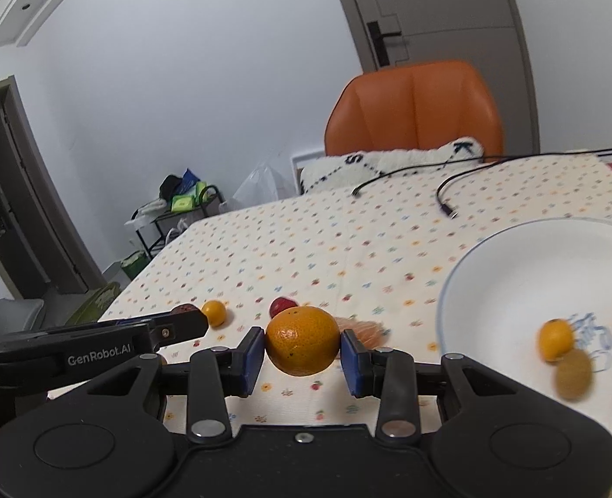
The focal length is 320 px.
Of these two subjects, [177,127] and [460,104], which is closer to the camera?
[460,104]

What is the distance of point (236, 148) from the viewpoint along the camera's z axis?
179.8 cm

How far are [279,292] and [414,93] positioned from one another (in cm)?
70.8

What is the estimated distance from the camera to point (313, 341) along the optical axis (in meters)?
0.126

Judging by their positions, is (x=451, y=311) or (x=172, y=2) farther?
(x=172, y=2)

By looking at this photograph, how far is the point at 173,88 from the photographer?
165.6 cm

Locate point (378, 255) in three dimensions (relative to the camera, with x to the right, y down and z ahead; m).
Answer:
(0.070, 0.007, 0.313)

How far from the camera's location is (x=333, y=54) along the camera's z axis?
55.75 inches

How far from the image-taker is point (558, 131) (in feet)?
3.608

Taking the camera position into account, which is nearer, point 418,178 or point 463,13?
point 418,178

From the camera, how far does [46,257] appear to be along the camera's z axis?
2373 mm

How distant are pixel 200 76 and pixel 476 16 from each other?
1515 mm

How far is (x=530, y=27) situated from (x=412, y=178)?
55.69 inches

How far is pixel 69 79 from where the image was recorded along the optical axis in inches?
66.72

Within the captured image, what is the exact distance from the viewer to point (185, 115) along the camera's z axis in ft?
5.704

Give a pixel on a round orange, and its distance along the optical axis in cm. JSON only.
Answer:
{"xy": [303, 341], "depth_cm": 12.5}

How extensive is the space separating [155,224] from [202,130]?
0.799 metres

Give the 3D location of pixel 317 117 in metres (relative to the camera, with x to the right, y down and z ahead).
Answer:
(0.058, -0.689, 1.614)
